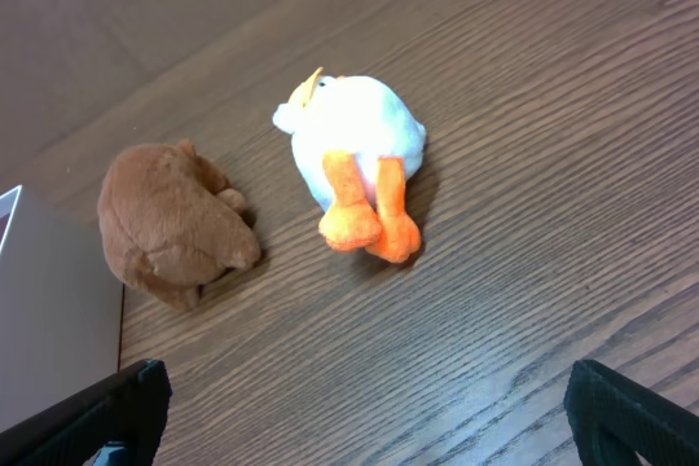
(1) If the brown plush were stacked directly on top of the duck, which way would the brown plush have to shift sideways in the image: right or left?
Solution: right
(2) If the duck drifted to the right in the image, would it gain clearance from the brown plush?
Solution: yes
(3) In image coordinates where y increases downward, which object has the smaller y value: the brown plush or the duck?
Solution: the duck
